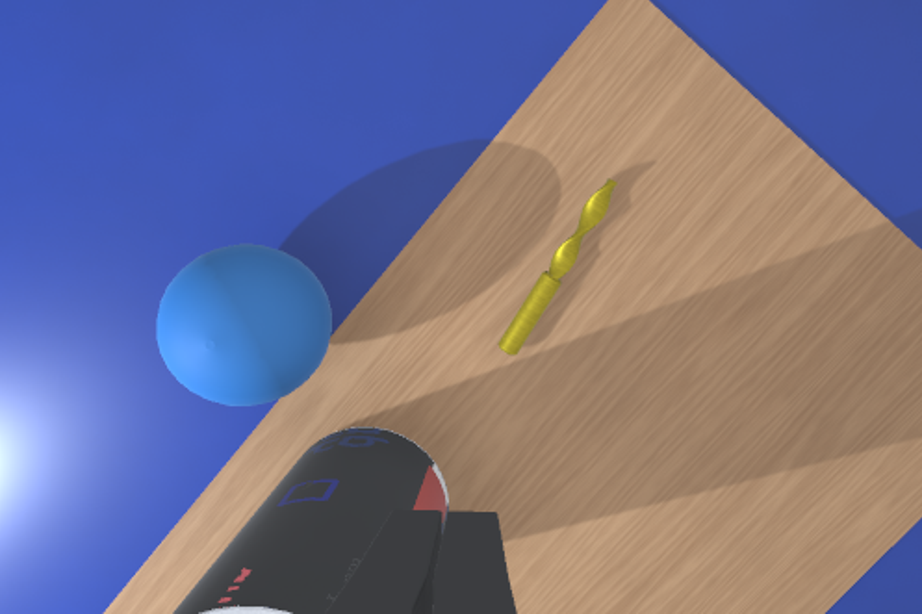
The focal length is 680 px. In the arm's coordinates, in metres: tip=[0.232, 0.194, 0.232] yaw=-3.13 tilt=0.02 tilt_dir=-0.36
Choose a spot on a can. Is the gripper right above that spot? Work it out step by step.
Can: pixel (320, 525)
Where the gripper would land: (499, 324)
Error right in the image ≈ -0.047 m
Error up in the image ≈ -0.043 m
Image right, in the arm's axes = (cos(yaw), sin(yaw)) = (cos(-3.13), sin(-3.13)) = (-1.000, -0.012)
Image up, in the arm's axes = (-sin(yaw), cos(yaw)) = (0.012, -1.000)
Move = error right × image right + error up × image up = -0.047 × (-1.000, -0.012) + (-0.043) × (0.012, -1.000) = (0.046, 0.044) m
Goal = tip + move = (0.232, 0.194) + (0.046, 0.044) = (0.278, 0.238) m
Length of the move = √(0.046² + 0.044²) = 0.064 m
Lined up (within 0.02 m)? 0.064 ≥ 0.02, so no
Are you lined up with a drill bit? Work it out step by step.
Drill bit: pixel (555, 273)
Where the gripper would land: (499, 324)
Error right in the image ≈ 0.021 m
Error up in the image ≈ 0.022 m
Image right, in the arm's axes = (cos(yaw), sin(yaw)) = (cos(-3.13), sin(-3.13)) = (-1.000, -0.012)
Image up, in the arm's axes = (-sin(yaw), cos(yaw)) = (0.012, -1.000)
Move = error right × image right + error up × image up = 0.021 × (-1.000, -0.012) + 0.022 × (0.012, -1.000) = (-0.021, -0.022) m
Goal = tip + move = (0.232, 0.194) + (-0.021, -0.022) = (0.211, 0.172) m
Length of the move = √((-0.021)² + (-0.022)²) = 0.030 m
Lined up (within 0.02 m)? 0.030 ≥ 0.02, so no
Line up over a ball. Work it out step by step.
Ball: pixel (243, 325)
Where the gripper would land: (499, 324)
Error right in the image ≈ -0.078 m
Error up in the image ≈ 0.009 m
Image right, in the arm's axes = (cos(yaw), sin(yaw)) = (cos(-3.13), sin(-3.13)) = (-1.000, -0.012)
Image up, in the arm's axes = (-sin(yaw), cos(yaw)) = (0.012, -1.000)
Move = error right × image right + error up × image up = -0.078 × (-1.000, -0.012) + 0.009 × (0.012, -1.000) = (0.078, -0.008) m
Goal = tip + move = (0.232, 0.194) + (0.078, -0.008) = (0.310, 0.186) m
Length of the move = √(0.078² + (-0.008)²) = 0.078 m
Lined up before moving (within 0.02 m)? 0.078 ≥ 0.02, so no
